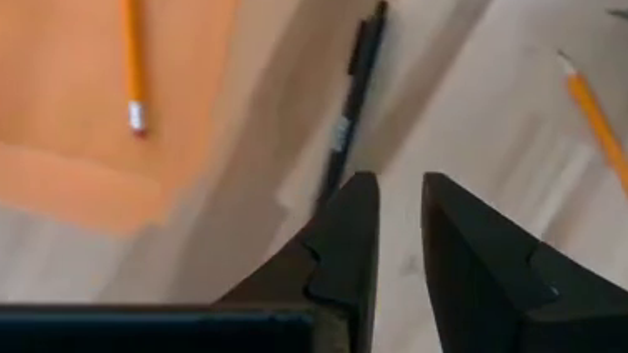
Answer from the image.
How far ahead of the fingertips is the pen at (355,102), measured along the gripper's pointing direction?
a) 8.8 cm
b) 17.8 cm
b) 17.8 cm
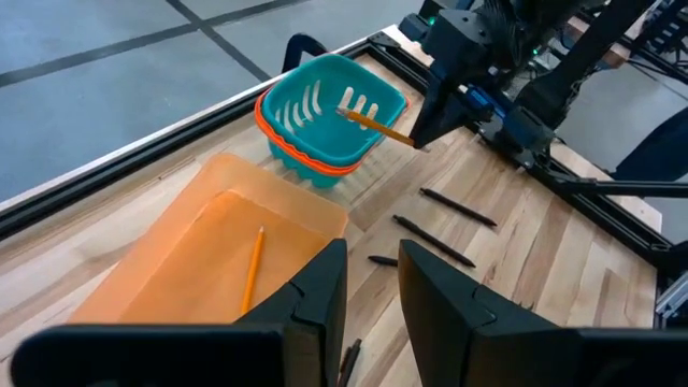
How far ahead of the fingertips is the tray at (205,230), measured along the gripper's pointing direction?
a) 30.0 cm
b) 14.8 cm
a) 30.0 cm
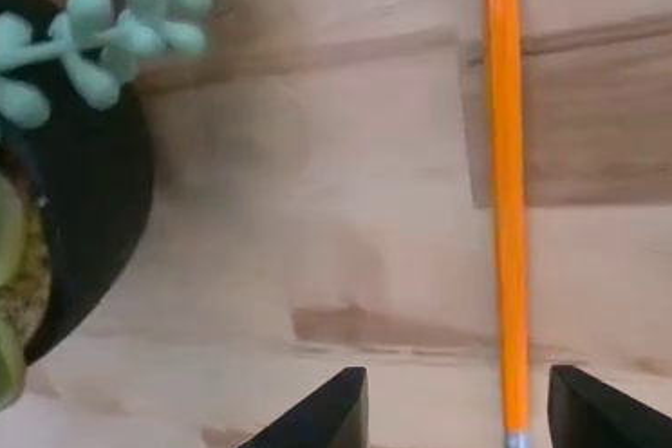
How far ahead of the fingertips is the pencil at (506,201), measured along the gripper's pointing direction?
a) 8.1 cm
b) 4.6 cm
b) 4.6 cm
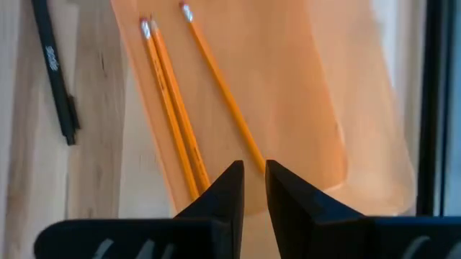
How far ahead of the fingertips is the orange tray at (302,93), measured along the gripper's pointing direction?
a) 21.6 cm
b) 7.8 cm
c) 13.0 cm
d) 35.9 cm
c) 13.0 cm
